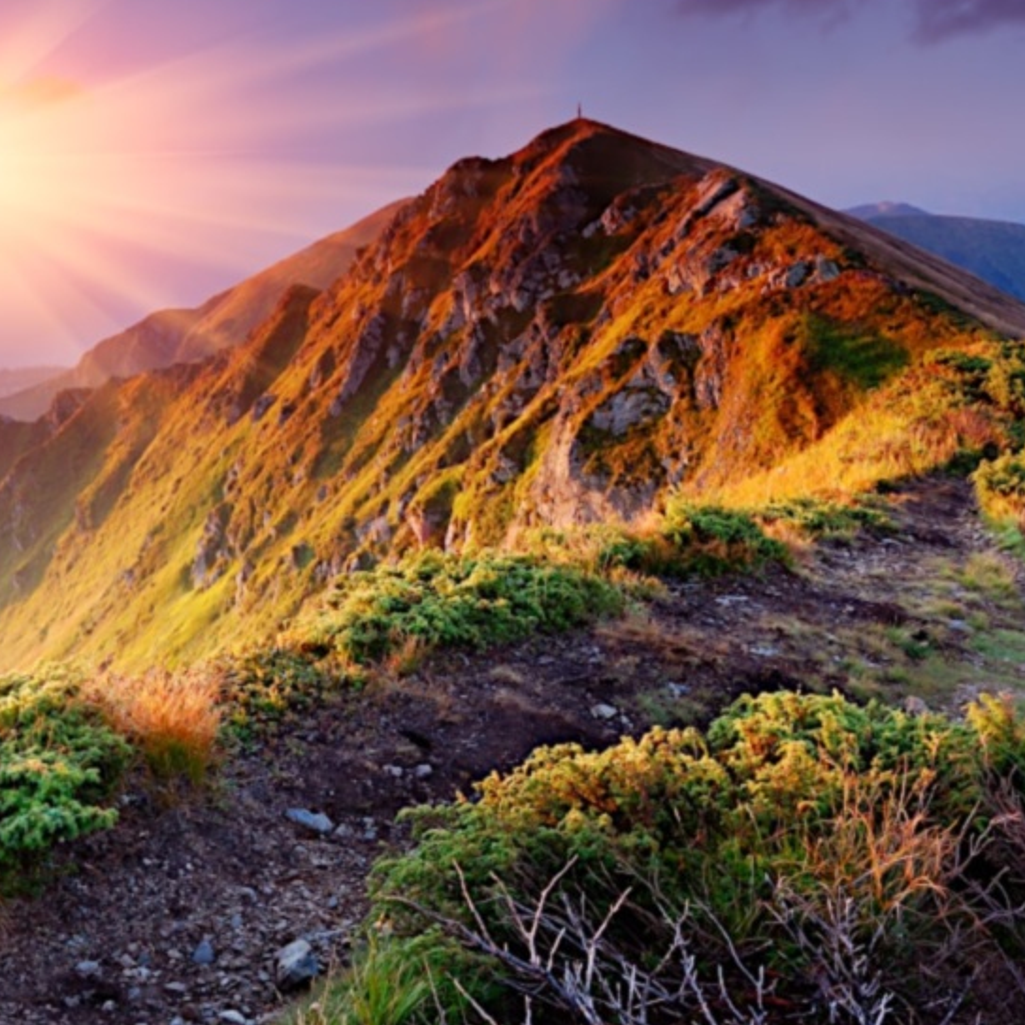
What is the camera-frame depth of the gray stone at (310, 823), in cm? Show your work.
Opposite edges: (284, 811), (334, 830)
Physical size across the view ≈ 30.8 cm
Size in the image = √((334 - 284)² + (830 - 811)²) = 53 px
Focal length ≈ 890 px
Distance from the camera = focal length × physical size / size in the image = 890 × 30.8 / 53 = 517.2 cm
